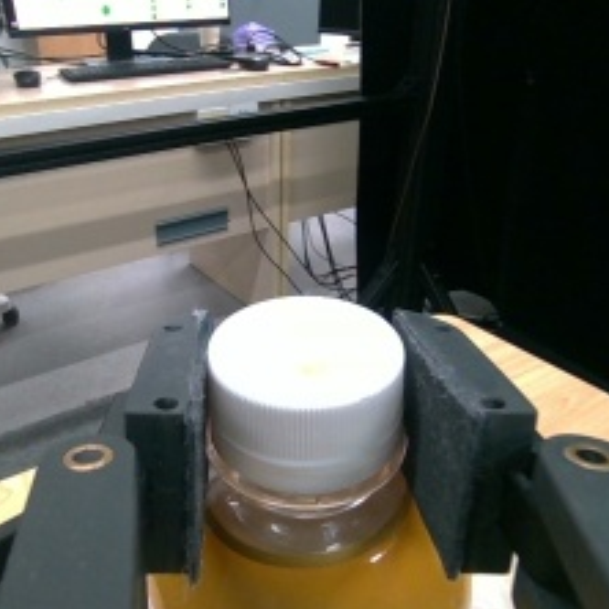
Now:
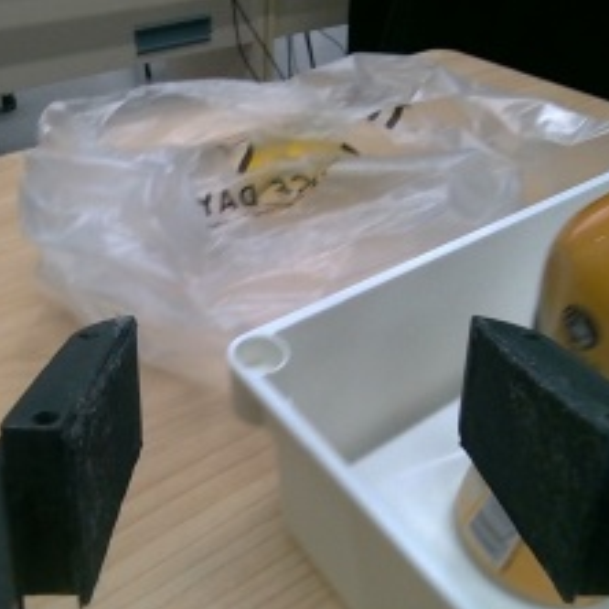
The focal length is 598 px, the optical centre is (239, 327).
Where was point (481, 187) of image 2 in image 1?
out of view
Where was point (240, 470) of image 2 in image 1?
out of view
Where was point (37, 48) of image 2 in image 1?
[63, 246]
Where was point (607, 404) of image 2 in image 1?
on the gripper
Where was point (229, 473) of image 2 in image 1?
out of view
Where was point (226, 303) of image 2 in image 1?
out of view
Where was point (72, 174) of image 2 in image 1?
out of view
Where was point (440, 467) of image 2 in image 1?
out of view
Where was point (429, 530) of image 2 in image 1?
out of view
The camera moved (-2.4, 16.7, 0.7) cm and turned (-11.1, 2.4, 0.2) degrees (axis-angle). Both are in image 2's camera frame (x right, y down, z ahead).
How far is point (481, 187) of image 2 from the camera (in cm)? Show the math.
In image 1: out of view, so can't triangulate
Estimated depth: about 23.2 cm
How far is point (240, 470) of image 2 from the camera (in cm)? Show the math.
In image 1: out of view, so can't triangulate
Estimated depth: about 24.7 cm
